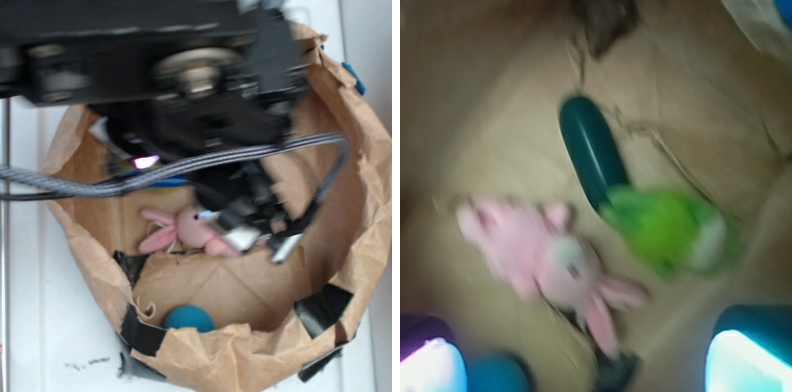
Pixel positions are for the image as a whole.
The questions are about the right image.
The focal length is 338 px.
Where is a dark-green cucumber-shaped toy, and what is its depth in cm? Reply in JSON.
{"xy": [590, 153], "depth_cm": 17.9}
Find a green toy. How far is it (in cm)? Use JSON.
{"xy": [673, 229], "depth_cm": 16.7}
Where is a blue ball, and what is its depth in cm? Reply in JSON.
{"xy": [497, 389], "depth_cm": 17.7}
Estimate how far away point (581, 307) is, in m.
0.181
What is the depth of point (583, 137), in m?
0.181
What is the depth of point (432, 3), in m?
0.134
